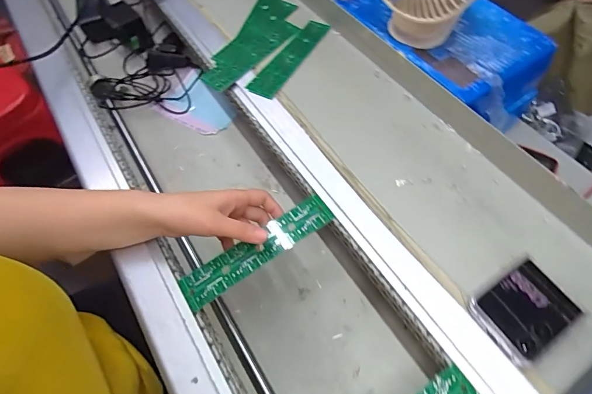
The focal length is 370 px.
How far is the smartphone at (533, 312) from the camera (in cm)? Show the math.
Edges: (495, 282), (551, 343)
Physical span parallel to the image plane ≈ 8.1 cm
Span in pixels = √((551 - 495)² + (343 - 282)²) = 83 px
Distance from the camera = focal length × physical span / span in pixels = 370 × 8.1 / 83 = 36.1 cm
